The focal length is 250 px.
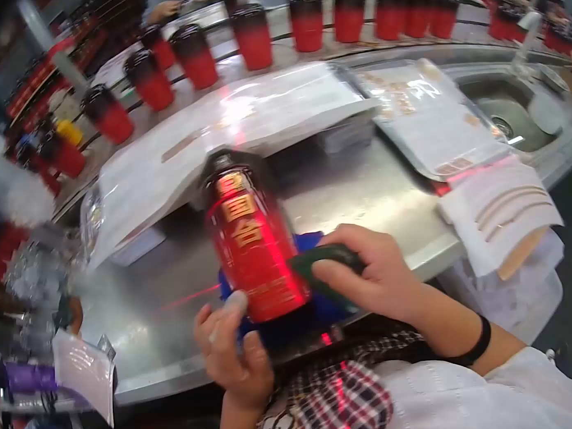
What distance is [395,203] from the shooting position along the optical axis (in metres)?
0.36

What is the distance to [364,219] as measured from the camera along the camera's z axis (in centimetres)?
35.8

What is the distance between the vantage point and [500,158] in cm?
34.2

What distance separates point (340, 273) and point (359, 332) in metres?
0.23

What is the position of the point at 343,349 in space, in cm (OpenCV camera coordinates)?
(8.7, 21.1, 34.9)

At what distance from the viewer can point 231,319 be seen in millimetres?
211

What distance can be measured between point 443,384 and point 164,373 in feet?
1.26

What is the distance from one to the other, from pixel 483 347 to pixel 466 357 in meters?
0.03

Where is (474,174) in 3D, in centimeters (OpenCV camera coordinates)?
(31.1, -7.6, 33.5)

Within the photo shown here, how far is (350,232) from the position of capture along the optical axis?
0.22m

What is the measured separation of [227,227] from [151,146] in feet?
1.07

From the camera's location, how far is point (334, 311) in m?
0.28

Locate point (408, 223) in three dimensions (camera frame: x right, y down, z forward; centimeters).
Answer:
(18.1, 1.1, 34.6)

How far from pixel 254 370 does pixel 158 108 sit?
592 mm

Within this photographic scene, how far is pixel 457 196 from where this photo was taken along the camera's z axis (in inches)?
13.00

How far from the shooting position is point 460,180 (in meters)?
0.34

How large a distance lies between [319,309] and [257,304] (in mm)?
82

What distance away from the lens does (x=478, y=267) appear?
0.29 meters

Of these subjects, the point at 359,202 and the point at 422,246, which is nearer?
the point at 422,246
